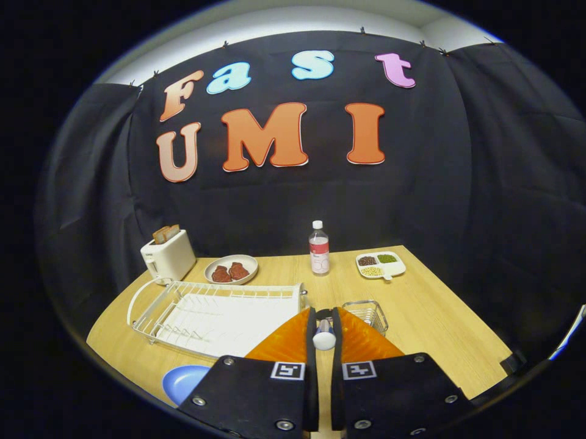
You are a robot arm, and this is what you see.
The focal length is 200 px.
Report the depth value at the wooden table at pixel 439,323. The picture puts the wooden table at pixel 439,323 at a depth of 292mm.
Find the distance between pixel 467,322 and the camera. Pixel 467,322 has a depth from the camera of 255mm.
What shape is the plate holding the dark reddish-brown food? It's round, with a raised rim.
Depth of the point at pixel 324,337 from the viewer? In camera coordinates, the point at pixel 324,337 has a depth of 92mm.
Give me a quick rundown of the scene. A two-jaw gripper with orange fingers reaches over a light wooden table set against black curtains with colorful letters on them. The table holds a toaster with bread, a plate of dark reddish-brown food, a bottle, a divided dish of small items, a white dish rack, a small wire basket and part of a blue dish.
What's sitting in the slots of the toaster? Slices of bread are sticking out of the toaster.
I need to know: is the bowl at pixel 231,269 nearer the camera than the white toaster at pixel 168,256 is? No.
